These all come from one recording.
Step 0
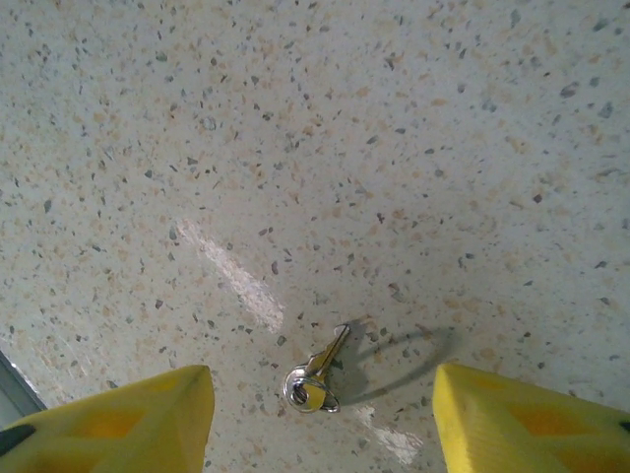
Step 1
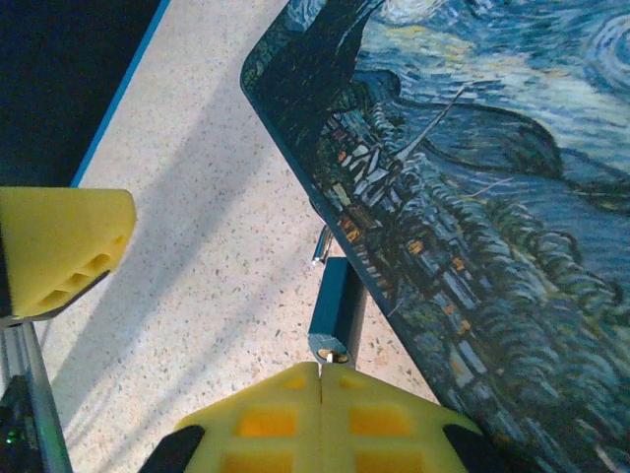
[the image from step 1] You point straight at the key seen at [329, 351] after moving 0.2 cm right and 0.2 cm up.
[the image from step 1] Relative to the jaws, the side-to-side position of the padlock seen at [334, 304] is 0.3 cm right.
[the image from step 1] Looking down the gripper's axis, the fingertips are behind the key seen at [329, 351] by 0.9 cm.
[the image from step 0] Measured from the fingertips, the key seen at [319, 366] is 2.3 cm away.
